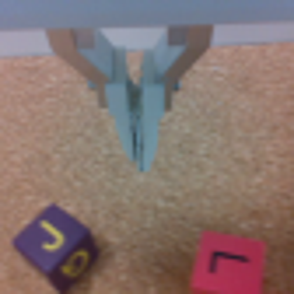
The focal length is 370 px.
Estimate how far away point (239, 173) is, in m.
0.281
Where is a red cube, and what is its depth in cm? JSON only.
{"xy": [225, 264], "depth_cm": 20.1}
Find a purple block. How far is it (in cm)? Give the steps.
Location: (54, 243)
Opposite edges: (34, 221), (83, 270)
Span in pixels = √((83 - 34)² + (270 - 221)²) = 69 px
Real span ≈ 4.4 cm
Depth = focal length · real span / span in pixels = 370 · 4.4 / 69 = 23.6 cm
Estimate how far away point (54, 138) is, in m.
0.328
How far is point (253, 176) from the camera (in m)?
0.277
